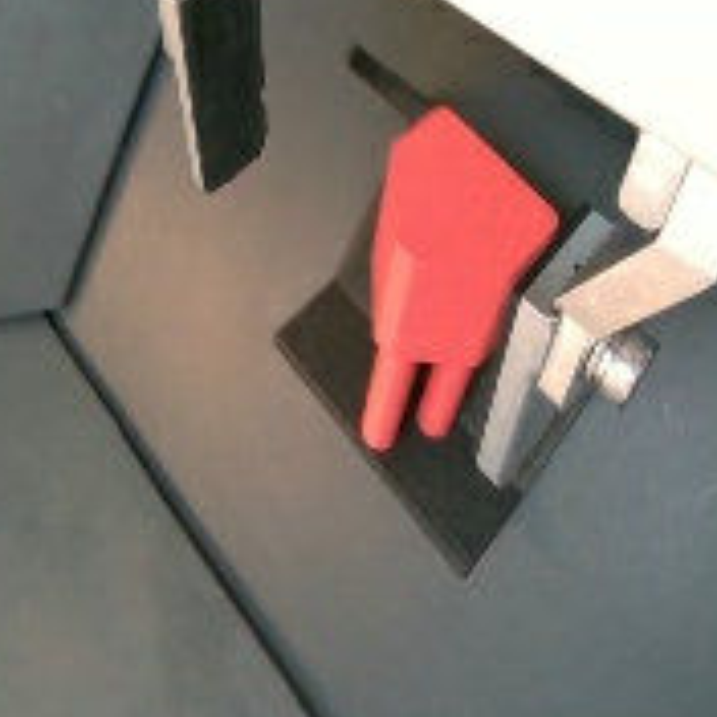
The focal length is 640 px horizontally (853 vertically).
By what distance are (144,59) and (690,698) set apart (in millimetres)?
364

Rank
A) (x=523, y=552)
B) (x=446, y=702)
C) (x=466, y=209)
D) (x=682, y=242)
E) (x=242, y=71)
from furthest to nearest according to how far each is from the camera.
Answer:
(x=446, y=702), (x=523, y=552), (x=466, y=209), (x=242, y=71), (x=682, y=242)

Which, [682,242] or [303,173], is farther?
[303,173]

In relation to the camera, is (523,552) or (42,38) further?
(42,38)

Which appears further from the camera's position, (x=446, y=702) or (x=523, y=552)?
(x=446, y=702)

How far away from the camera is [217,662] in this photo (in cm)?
34.1

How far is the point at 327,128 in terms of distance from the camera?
323 millimetres

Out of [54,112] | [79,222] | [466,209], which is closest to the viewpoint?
[466,209]

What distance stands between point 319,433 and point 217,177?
190 mm

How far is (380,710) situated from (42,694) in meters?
0.18

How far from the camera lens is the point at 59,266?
401 mm

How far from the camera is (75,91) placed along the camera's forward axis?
365mm

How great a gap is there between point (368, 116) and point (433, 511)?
0.478 ft

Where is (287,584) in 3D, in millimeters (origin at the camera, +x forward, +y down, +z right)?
(348, 95, -40)

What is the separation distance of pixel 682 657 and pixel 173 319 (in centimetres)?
29.0

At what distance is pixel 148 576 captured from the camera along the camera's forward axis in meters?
0.36

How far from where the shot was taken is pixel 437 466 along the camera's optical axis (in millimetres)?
281

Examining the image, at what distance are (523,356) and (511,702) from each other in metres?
0.22

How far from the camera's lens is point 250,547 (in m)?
0.36

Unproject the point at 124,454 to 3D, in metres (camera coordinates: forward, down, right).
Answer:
(0.385, 0.045, -0.146)

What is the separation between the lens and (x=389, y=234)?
0.21 metres

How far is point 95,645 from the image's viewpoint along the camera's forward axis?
33.9 centimetres

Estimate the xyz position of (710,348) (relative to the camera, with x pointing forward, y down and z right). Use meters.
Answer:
(0.253, -0.003, 0.136)
